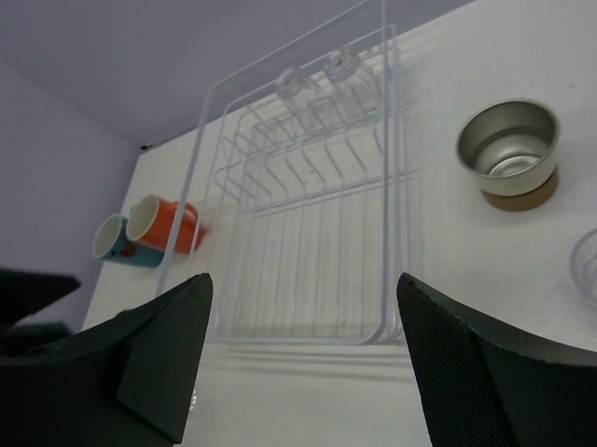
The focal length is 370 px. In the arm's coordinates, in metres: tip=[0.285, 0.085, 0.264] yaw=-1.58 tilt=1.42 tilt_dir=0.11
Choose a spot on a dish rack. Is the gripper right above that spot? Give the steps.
Dish rack: at (295, 186)
Going straight down, the gripper lands at: (470, 359)
Error right in the image ≈ -0.197 m
Error up in the image ≈ 0.265 m
Image right, in the arm's axes = (cos(yaw), sin(yaw)) = (cos(-1.58), sin(-1.58)) = (-0.009, -1.000)
Image up, in the arm's axes = (-sin(yaw), cos(yaw)) = (1.000, -0.009)
Move = error right × image right + error up × image up = -0.197 × (-0.009, -1.000) + 0.265 × (1.000, -0.009) = (0.267, 0.195) m
Target = tip + move = (0.285, 0.085) + (0.267, 0.195) = (0.552, 0.280) m
Length of the move = √(0.267² + 0.195²) = 0.331 m
Lined up (within 0.02 m)? 0.331 ≥ 0.02, so no
